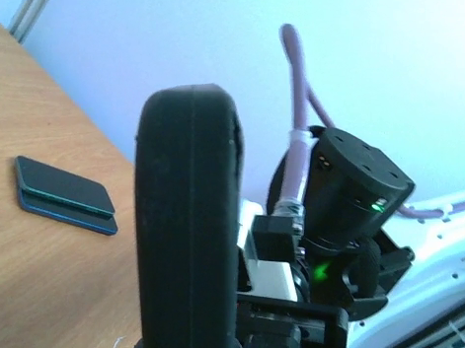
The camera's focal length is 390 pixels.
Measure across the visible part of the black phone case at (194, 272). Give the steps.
Actual size ≈ 1.3 cm
Edge pixels: (139, 272), (237, 272)
Apparent size = 237 − 139 = 98 px
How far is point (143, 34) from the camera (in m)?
0.742
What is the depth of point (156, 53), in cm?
74.4
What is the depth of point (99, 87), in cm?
79.5
